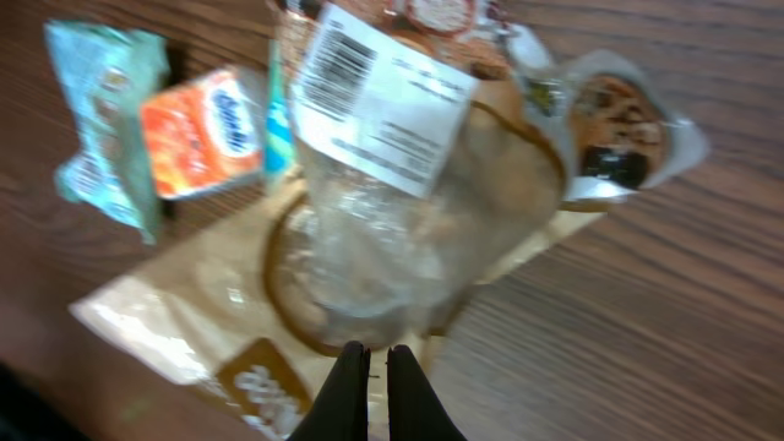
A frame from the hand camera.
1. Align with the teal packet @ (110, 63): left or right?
left
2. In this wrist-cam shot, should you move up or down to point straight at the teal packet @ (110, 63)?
up
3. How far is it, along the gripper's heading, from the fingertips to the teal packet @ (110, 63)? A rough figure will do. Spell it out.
fifteen centimetres
